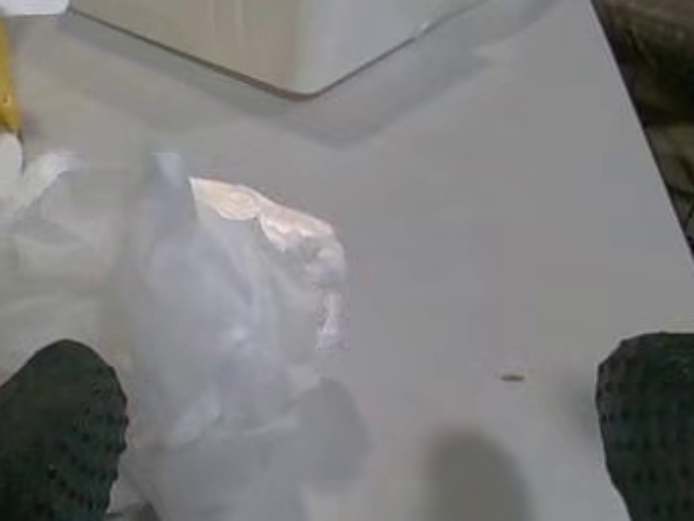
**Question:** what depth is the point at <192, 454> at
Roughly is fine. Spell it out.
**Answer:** Ten centimetres

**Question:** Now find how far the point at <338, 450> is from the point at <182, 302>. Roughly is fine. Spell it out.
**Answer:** Five centimetres

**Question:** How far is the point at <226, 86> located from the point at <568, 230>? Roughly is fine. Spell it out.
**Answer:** Ten centimetres

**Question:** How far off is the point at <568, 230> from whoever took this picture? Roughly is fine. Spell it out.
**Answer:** Eighteen centimetres

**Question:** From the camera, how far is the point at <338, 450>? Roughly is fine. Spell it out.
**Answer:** Thirteen centimetres

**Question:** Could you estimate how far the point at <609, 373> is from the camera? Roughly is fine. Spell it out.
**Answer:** Ten centimetres

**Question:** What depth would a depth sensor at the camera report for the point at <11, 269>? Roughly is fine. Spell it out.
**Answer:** Eleven centimetres

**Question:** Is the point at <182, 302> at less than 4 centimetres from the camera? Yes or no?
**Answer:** No

